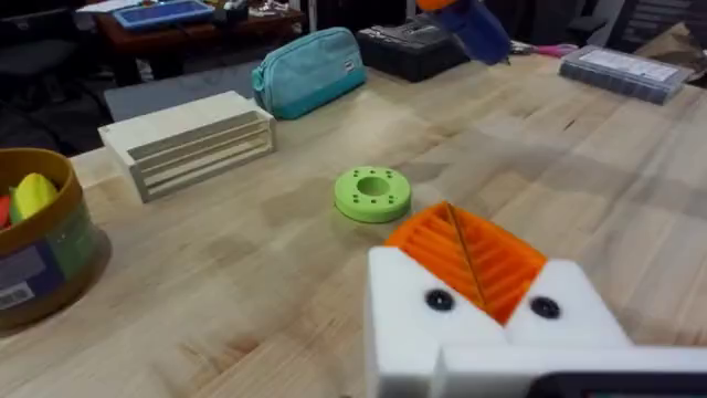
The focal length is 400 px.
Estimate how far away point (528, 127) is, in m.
0.624
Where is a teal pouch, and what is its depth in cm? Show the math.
Location: (313, 70)
Edges: (291, 42), (322, 104)
Size in pixels = sqrt((322 - 291)^2 + (104 - 42)^2) = 69 px
Physical size ≈ 10.5 cm
Depth = focal length * physical size / size in pixels = 400 * 10.5 / 69 = 60.9 cm
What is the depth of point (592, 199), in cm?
48.1
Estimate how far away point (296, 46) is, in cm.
62.6
